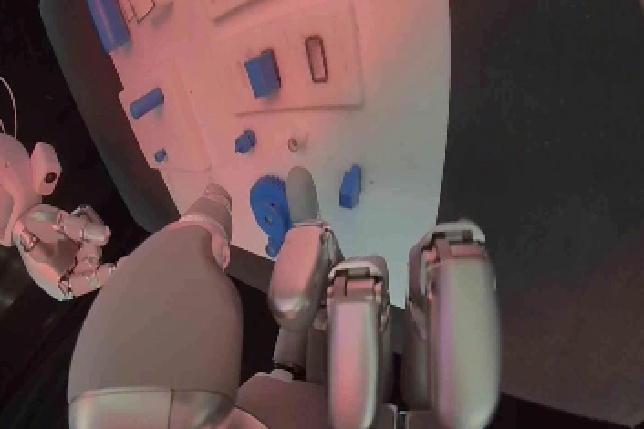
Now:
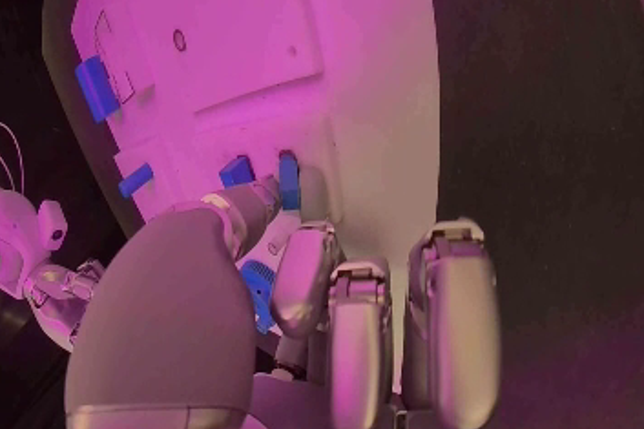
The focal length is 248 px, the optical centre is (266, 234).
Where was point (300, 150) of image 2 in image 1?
[326, 34]
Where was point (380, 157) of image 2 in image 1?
[399, 38]
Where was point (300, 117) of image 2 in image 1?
[327, 4]
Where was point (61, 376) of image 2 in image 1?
[53, 349]
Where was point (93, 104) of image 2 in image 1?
[103, 32]
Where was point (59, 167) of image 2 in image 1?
[52, 133]
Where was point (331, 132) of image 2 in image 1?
[355, 17]
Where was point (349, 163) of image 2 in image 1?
[371, 46]
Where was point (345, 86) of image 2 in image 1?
out of view
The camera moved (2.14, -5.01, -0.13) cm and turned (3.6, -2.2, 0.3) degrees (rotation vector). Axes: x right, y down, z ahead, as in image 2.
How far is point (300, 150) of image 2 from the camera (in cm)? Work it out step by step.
Same point in image 1: (326, 34)
Lens distortion: too large to triangulate
Depth by eye ≈ 13.2 cm
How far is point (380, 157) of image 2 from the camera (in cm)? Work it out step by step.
Same point in image 1: (399, 38)
Lens distortion: too large to triangulate
Depth by eye ≈ 11.3 cm
